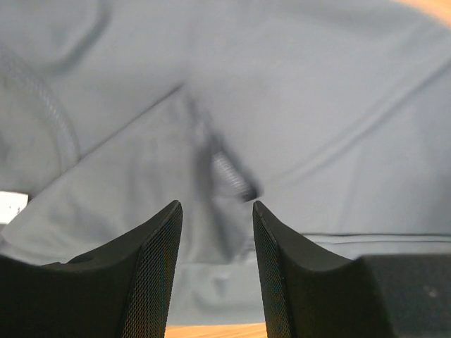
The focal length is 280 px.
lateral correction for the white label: left
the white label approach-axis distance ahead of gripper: 2.4 cm
